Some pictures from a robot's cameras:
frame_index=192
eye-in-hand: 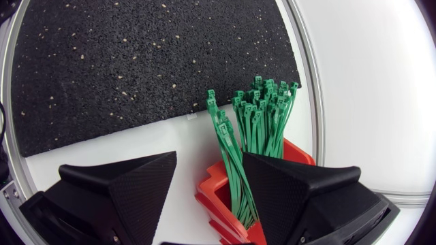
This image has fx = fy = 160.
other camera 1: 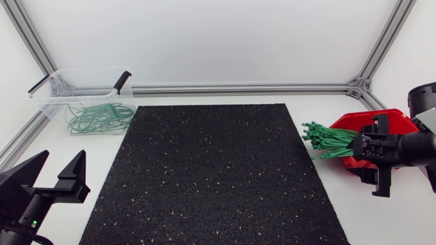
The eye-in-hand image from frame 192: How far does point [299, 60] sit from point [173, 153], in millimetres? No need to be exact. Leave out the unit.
454

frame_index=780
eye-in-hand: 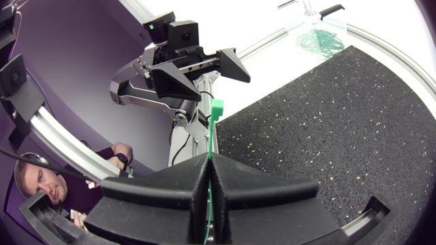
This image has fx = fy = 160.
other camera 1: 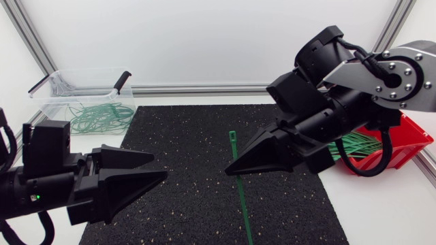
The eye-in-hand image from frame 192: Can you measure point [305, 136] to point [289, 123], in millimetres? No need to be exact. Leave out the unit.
111

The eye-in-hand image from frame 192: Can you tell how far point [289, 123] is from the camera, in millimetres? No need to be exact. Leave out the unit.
348

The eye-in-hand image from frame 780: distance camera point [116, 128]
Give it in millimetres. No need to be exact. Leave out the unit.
1363

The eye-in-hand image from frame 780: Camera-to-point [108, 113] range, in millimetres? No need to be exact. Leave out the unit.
1350

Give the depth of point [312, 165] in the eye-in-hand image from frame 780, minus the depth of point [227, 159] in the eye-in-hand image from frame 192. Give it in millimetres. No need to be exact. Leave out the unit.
88

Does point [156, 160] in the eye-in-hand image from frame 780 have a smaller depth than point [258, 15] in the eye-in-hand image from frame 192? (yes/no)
No

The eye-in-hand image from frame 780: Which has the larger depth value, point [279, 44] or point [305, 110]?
point [279, 44]

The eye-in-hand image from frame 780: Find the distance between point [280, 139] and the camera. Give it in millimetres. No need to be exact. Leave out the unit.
339

